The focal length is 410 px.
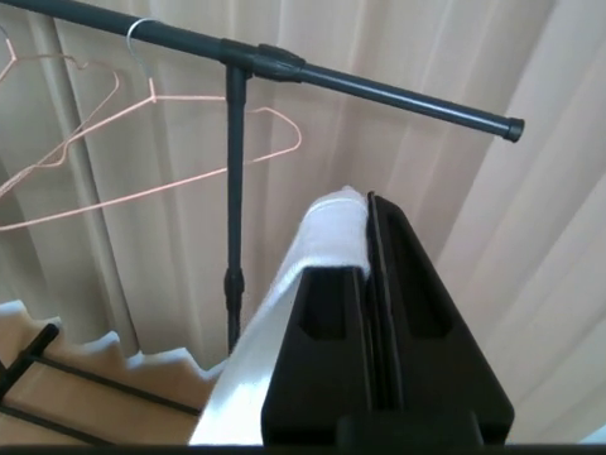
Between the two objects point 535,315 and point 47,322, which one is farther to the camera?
point 47,322

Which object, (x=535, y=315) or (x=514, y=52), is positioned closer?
(x=514, y=52)

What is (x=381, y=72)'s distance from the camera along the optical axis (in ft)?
2.208

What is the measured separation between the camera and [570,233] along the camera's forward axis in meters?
0.735

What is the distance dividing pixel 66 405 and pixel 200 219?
0.829 metres

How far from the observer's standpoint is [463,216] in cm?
78.1

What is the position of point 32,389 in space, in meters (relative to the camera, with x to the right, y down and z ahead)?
(-0.867, 0.521, 1.363)

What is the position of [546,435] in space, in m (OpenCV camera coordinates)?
(0.747, 0.639, 1.205)

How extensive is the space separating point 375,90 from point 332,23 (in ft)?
0.911

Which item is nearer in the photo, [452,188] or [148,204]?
[452,188]

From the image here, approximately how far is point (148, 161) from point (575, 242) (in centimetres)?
89.1

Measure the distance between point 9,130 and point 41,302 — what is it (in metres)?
0.738

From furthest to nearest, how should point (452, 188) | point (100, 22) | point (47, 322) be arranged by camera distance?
point (47, 322), point (452, 188), point (100, 22)

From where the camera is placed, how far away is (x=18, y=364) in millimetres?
1392

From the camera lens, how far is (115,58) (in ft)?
2.609

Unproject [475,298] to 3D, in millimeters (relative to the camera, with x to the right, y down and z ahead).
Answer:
(395, 163, 916)

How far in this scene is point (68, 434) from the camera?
1.266 meters

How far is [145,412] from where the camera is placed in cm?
134.0

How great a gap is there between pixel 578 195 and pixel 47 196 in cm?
120.9

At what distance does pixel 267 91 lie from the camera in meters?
0.746

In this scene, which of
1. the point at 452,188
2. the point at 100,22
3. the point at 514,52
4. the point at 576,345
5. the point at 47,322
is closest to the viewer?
the point at 100,22

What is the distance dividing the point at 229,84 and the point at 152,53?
0.355m

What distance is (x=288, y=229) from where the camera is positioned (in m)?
0.950
